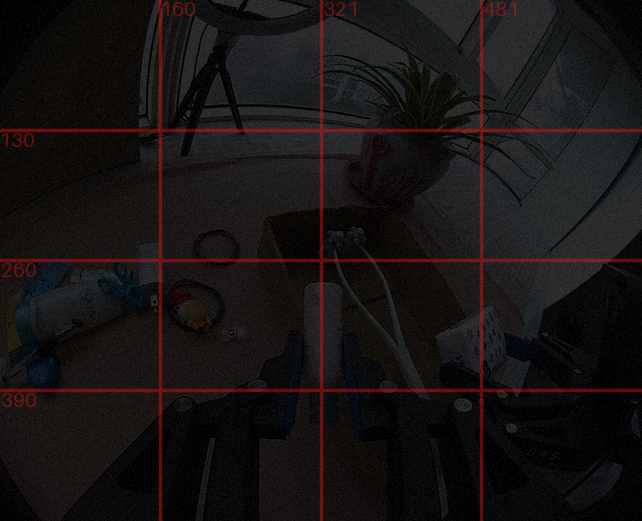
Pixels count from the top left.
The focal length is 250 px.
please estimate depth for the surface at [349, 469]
Approximately 17.1 cm
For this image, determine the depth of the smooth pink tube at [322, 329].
Approximately 11.4 cm
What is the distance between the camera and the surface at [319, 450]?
Approximately 17.6 cm
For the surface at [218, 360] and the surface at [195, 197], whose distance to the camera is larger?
The surface at [195, 197]
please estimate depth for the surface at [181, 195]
Approximately 28.3 cm
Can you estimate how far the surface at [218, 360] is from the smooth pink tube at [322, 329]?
Approximately 13.2 cm
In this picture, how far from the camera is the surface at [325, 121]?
Approximately 59.6 cm
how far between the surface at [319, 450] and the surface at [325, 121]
Approximately 71.5 cm
